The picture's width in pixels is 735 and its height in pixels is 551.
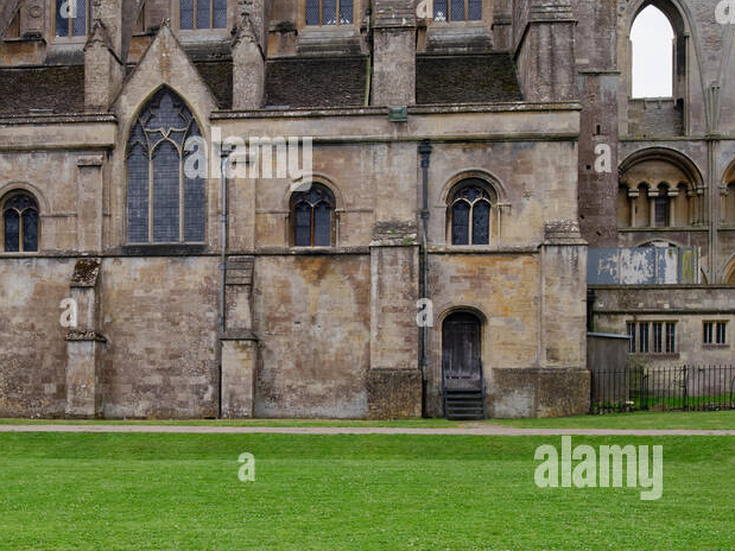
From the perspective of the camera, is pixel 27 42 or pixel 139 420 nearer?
pixel 139 420

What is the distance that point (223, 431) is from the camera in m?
23.3

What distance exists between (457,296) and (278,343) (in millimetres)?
5008

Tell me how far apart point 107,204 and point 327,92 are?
284 inches

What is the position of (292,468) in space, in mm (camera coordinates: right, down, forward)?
(-1288, 3260, 18648)

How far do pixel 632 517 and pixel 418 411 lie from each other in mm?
15101

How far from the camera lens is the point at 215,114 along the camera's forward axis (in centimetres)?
3015

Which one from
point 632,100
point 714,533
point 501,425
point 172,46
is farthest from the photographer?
point 632,100

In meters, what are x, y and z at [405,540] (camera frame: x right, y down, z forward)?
(0.37, 2.76, 11.64)

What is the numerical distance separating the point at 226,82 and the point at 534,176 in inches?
375

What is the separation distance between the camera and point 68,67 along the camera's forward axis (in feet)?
112

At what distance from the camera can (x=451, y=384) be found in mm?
29893

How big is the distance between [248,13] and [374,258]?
7.93 metres

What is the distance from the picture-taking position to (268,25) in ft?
112

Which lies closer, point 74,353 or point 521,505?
point 521,505

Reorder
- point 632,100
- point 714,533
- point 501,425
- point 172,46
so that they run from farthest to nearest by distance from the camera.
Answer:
1. point 632,100
2. point 172,46
3. point 501,425
4. point 714,533

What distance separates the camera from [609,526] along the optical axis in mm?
12951

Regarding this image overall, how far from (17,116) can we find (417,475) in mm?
18362

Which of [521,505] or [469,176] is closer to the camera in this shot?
[521,505]

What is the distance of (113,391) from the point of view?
30.0m

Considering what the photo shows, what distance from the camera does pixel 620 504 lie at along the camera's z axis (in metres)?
14.9

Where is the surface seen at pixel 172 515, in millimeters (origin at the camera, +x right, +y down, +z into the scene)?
(-2362, 2904, 13180)

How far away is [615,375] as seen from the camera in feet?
104
